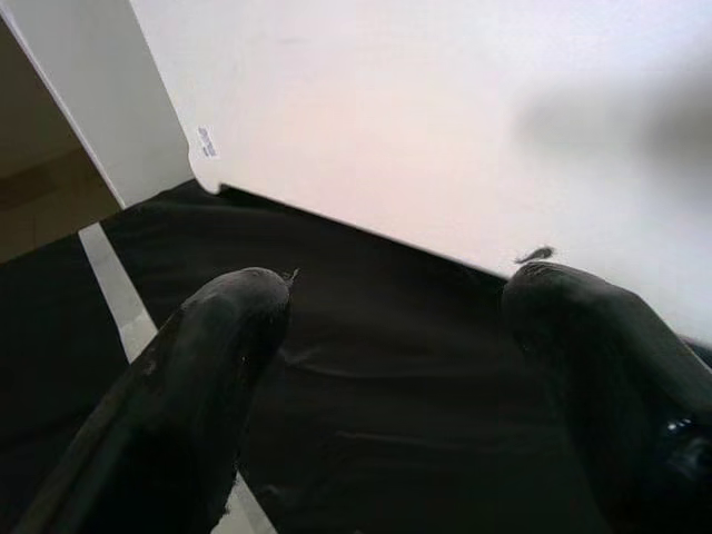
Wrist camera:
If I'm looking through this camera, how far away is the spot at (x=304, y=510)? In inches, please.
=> Roughly 7.6 inches.
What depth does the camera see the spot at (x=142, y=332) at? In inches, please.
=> Roughly 12.7 inches.
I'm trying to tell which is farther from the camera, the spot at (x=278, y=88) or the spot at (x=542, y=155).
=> The spot at (x=278, y=88).
